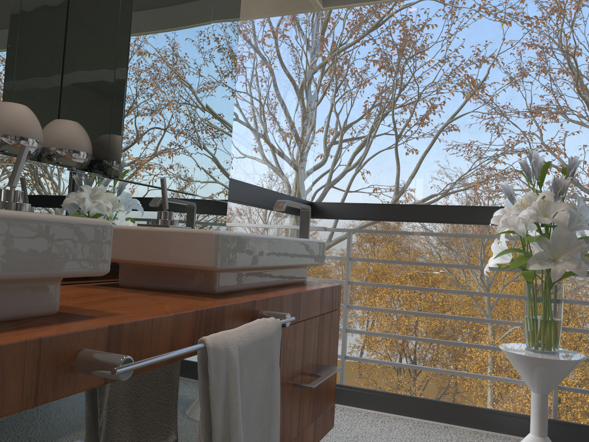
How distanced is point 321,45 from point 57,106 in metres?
11.7

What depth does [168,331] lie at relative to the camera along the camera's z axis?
842 mm

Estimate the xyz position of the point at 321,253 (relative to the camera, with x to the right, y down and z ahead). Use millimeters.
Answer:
(91, 128, 1734)

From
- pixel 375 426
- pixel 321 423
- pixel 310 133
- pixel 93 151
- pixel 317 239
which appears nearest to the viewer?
pixel 93 151

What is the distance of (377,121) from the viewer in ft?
54.1

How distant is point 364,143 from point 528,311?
49.4 ft

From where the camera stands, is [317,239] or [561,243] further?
[317,239]

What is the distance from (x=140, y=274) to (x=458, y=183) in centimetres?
1348

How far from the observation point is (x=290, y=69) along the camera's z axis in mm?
4768

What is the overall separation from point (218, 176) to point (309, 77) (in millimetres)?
12567

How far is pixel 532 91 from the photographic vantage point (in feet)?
14.1

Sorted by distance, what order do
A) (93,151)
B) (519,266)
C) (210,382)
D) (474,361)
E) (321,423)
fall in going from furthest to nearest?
(474,361)
(519,266)
(321,423)
(93,151)
(210,382)

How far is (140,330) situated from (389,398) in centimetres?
213

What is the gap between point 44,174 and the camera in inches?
45.7

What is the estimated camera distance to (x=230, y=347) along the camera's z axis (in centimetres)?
86

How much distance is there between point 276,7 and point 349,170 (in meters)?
9.93

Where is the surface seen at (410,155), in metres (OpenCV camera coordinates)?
(1.12, -0.58, 4.90)

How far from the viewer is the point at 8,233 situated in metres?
0.63

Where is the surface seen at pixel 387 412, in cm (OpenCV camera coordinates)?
(48, 101, 263)

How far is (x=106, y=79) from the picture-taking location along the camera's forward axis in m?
1.41

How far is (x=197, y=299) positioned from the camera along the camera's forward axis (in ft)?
3.53

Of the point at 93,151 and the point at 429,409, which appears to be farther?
the point at 429,409

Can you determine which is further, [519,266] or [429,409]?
[429,409]
